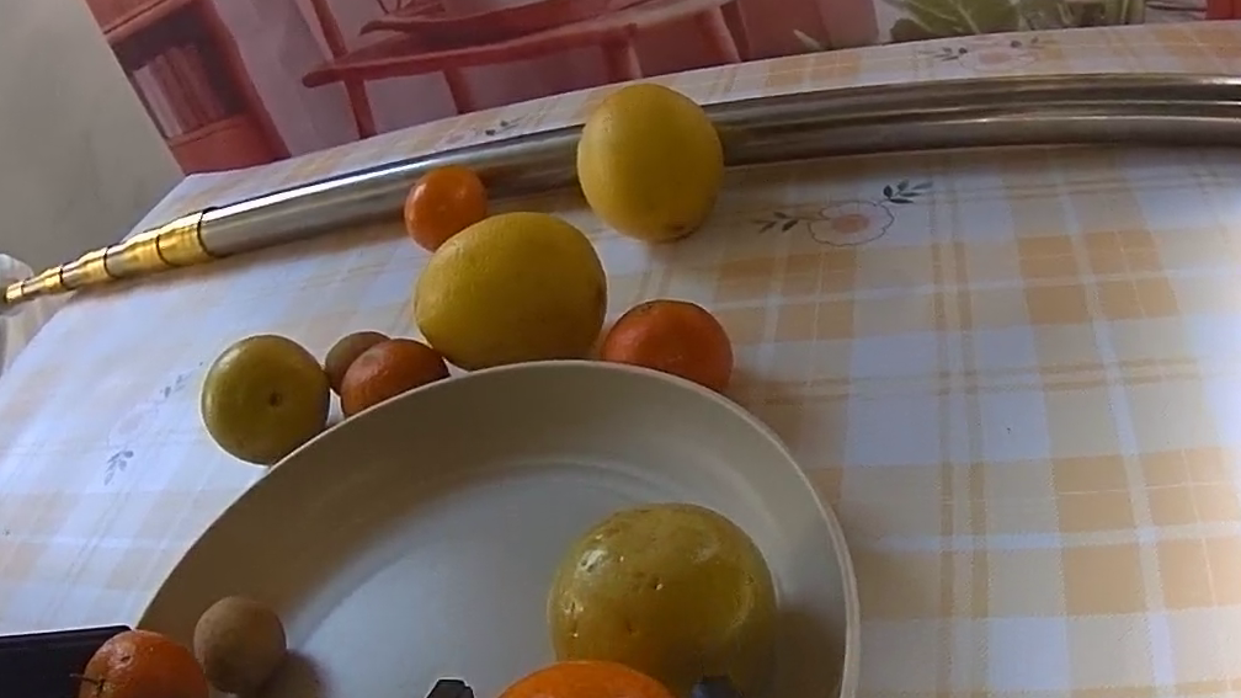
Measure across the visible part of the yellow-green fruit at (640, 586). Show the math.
Physical size ≈ 4.6 cm
Opposite edges: (561, 562), (775, 628)
Size in the image = √((775 - 561)² + (628 - 562)²) = 224 px
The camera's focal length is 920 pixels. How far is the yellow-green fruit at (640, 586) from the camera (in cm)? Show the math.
Distance from the camera = focal length · physical size / size in the image = 920 · 4.6 / 224 = 18.9 cm
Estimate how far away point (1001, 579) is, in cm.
19.7
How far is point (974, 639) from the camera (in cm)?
19.0
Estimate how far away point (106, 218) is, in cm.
122.0
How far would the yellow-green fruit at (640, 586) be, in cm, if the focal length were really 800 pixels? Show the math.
Distance from the camera = focal length · physical size / size in the image = 800 · 4.6 / 224 = 16.4 cm
